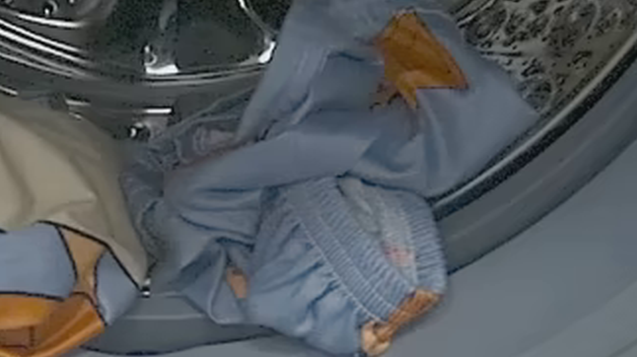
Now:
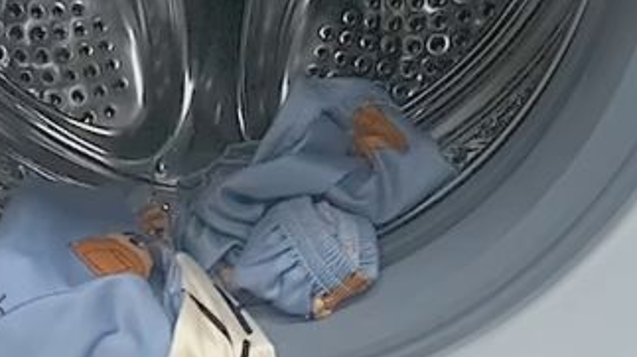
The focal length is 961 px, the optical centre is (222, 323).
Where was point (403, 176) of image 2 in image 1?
[462, 127]
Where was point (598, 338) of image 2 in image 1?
out of view
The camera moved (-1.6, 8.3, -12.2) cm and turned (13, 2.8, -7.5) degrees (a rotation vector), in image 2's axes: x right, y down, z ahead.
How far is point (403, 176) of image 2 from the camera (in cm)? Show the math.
Match in image 1: (462, 127)
Lens distortion: small
With the camera's turn undone = (462, 127) rotated by (-13, -2.8, 7.5) degrees = (418, 377)
Disparity in y = 377 − 176 = 201 px
Pixels from centre = 377 − 323 = 54 px
Depth = (focal length × move down − pixels from centre × move ahead) ÷ disparity = (961 × 8.3 − 54 × (-12.2)) ÷ 201 = (7976.3 − (-658.8)) ÷ 201 = 8635.1 ÷ 201 = 43.0 cm
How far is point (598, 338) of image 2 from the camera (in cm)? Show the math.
Match in image 1: out of view, so can't triangulate
Depth by eye ≈ 37.4 cm
